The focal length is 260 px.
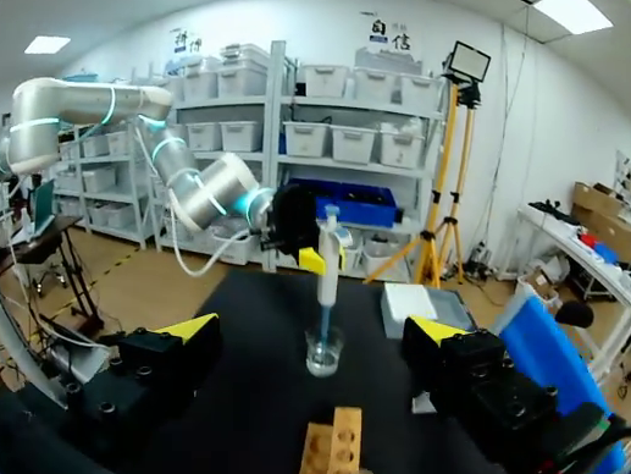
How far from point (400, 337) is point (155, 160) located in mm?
698

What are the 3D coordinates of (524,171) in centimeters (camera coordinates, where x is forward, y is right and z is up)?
(191.9, 212.9, 64.0)

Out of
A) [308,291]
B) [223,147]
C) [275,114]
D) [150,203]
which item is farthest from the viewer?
[150,203]

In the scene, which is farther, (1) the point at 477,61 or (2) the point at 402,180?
(2) the point at 402,180

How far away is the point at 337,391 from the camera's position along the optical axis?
395 mm

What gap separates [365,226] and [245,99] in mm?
1238

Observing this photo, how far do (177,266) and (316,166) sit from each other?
60.24 inches

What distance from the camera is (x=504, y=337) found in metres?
0.239

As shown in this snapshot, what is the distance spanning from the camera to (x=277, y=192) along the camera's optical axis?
40.0cm

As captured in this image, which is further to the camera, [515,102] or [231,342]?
[515,102]

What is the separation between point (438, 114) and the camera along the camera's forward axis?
140.5 centimetres

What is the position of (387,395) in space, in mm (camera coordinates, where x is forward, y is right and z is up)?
(385, 128, -284)

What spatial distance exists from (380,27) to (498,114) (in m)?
1.344

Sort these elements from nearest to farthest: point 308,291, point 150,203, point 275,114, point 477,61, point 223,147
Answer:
point 308,291 → point 477,61 → point 275,114 → point 223,147 → point 150,203

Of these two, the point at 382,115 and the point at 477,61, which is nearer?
the point at 477,61

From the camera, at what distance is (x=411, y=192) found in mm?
2184

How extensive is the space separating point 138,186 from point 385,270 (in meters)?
2.512

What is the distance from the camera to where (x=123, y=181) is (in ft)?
8.184

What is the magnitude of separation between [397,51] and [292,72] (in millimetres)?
937

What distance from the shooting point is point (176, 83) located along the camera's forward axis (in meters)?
1.578

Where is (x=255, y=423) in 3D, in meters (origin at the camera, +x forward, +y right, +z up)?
(0.323, -0.094, -0.297)

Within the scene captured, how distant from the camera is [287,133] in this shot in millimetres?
1590

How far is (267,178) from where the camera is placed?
1.798m
